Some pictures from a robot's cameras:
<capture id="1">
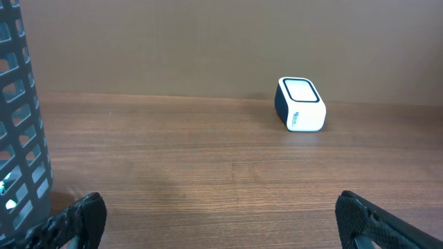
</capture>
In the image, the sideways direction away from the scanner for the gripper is left.
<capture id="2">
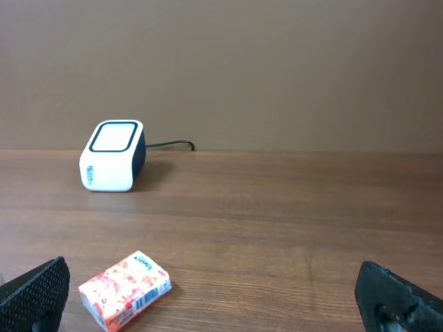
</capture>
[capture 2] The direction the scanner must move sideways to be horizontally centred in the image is right.
